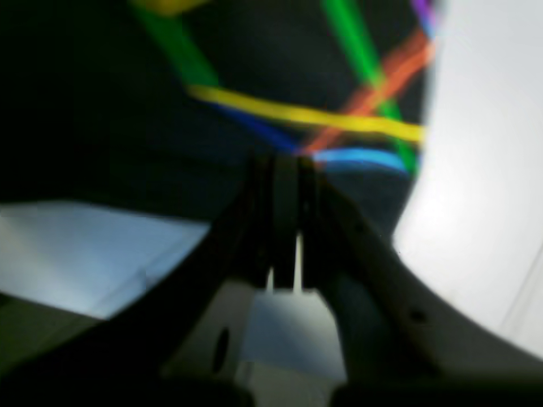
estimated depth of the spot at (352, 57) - 13 cm
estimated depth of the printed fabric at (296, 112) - 14 cm
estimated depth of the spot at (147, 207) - 17 cm
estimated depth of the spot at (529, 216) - 14 cm
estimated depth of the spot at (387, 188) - 15 cm
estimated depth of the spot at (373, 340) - 6 cm
